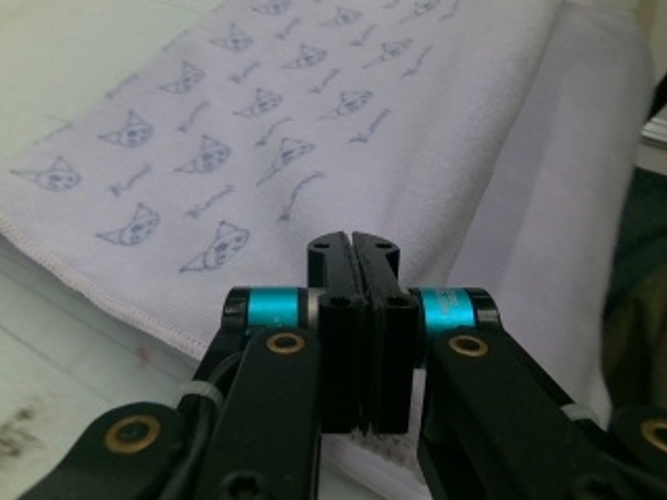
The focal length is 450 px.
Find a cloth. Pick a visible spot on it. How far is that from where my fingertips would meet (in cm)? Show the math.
Where the fingertips would meet: pixel (343, 280), depth ≈ 11.4 cm
Cloth: pixel (228, 161), depth ≈ 23.7 cm
Forward = object depth - fingertip depth = 23.7 - 11.4 = 12.3 cm
Right of the fingertips ≈ -5.0 cm
Down from the fingertips ≈ -5.4 cm
Straight-line distance = √(forward² + right² + down²) = √(12.3² + (-5.0)² + (-5.4)²) = 14.3 cm
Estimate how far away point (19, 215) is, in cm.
21.3
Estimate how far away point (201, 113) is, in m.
0.263
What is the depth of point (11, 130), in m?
0.280
